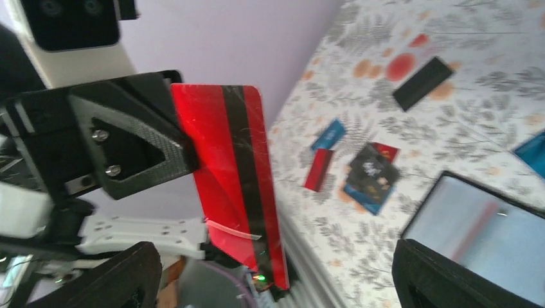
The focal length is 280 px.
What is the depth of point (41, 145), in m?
0.149
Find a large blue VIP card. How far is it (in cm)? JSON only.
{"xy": [530, 151], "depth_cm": 28.7}
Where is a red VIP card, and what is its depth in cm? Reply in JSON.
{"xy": [218, 109], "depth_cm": 9.8}
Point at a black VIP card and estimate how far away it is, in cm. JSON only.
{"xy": [373, 176], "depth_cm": 43.1}
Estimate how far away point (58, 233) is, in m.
0.428
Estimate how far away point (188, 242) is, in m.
0.457
